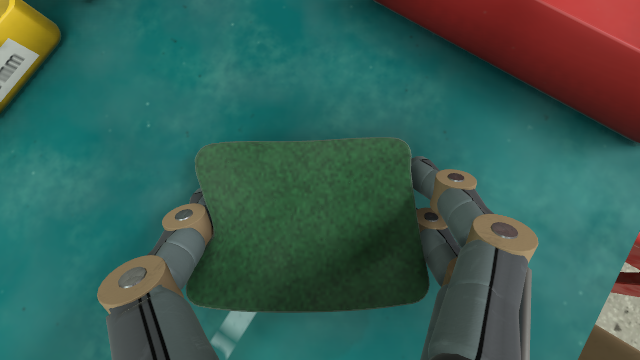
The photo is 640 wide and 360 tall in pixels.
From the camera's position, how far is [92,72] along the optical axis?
14.3 centimetres

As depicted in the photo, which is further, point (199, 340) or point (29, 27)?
point (29, 27)

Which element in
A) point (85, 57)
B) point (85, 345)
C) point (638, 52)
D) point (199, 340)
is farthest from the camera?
point (85, 57)

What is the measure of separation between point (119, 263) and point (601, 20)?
0.286 meters

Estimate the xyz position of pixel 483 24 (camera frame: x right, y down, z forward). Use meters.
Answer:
(0.077, -0.073, 0.119)

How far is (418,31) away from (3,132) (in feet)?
0.779

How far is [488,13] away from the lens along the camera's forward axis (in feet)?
0.372

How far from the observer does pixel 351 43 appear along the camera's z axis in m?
0.142

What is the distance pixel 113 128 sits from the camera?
0.455 feet

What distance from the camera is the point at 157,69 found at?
0.143m

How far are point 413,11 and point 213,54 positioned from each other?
0.112 metres

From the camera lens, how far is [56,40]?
14.3 cm

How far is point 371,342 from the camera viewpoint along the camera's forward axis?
0.396 feet

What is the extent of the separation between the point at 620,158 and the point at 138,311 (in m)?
0.214

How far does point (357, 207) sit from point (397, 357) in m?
0.080

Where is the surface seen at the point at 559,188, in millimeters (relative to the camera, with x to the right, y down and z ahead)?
(121, 4, 128)

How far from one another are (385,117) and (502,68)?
0.066 metres

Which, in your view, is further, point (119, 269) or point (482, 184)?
point (482, 184)

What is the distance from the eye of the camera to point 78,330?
0.409 feet

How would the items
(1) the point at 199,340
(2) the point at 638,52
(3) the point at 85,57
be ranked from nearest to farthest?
(1) the point at 199,340 → (2) the point at 638,52 → (3) the point at 85,57

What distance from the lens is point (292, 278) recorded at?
0.309 ft

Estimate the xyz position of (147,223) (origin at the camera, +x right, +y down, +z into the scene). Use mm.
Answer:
(-89, 23, 131)

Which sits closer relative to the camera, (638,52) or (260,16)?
(638,52)
